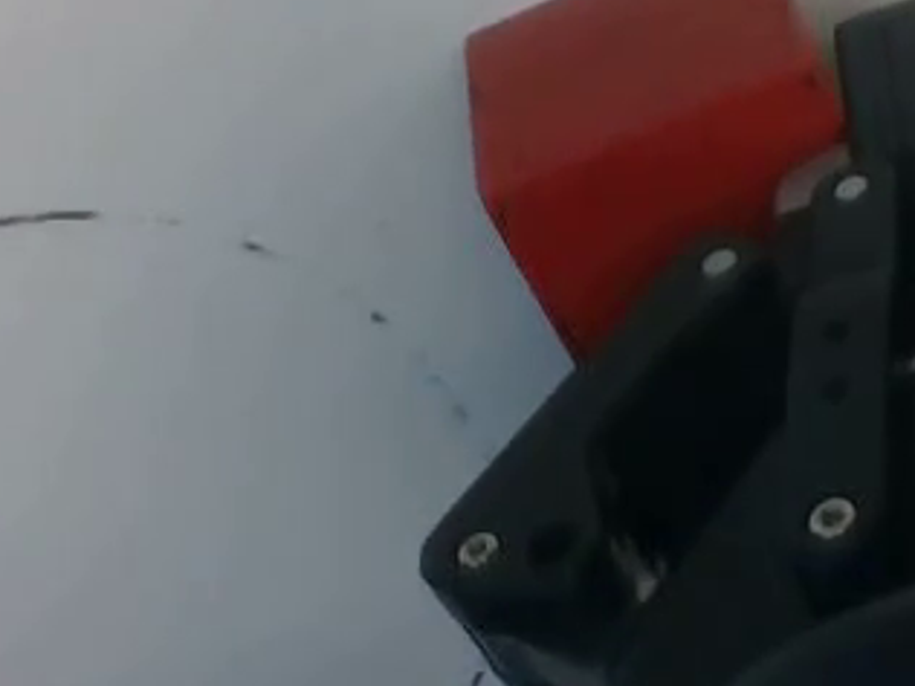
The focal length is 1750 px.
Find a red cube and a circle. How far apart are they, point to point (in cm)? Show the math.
Red cube: at (647, 105), depth ≈ 22.9 cm
Circle: at (111, 476), depth ≈ 31.1 cm
Difference in the image plane ≈ 11.1 cm
Depth difference = 31.1 − 22.9 = 8.2 cm
Distance = √(difference in the image plane² + depth difference²) = √(11.1² + 8.2²) = 13.8 cm
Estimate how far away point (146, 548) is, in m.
0.323
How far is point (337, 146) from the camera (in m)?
0.277
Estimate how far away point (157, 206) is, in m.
0.280
